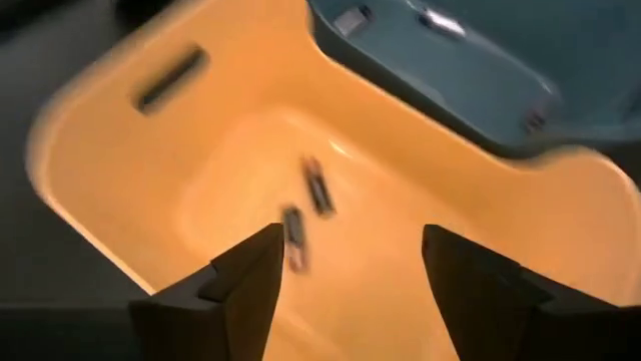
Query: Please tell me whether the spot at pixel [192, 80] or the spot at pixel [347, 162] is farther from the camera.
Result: Farther: the spot at pixel [347, 162]
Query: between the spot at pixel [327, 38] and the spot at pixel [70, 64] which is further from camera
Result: The spot at pixel [70, 64] is the farther one.
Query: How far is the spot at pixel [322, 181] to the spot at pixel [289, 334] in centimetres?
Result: It's about 12.8 cm.
